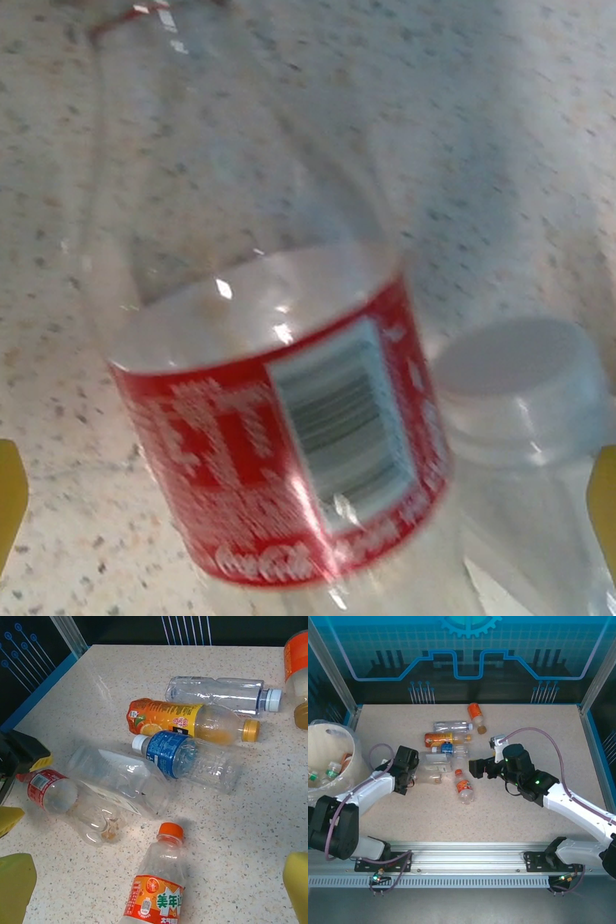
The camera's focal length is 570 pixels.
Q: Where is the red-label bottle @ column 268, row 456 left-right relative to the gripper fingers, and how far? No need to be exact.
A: Left: 6 millimetres.
